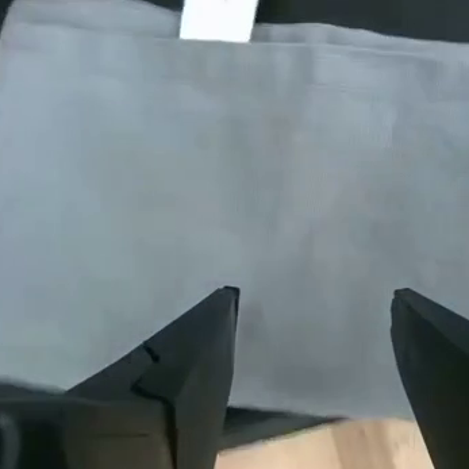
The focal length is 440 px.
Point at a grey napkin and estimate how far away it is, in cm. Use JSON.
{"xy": [311, 253], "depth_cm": 15.3}
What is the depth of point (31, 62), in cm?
16.6
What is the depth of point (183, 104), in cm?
15.9
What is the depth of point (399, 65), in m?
0.153
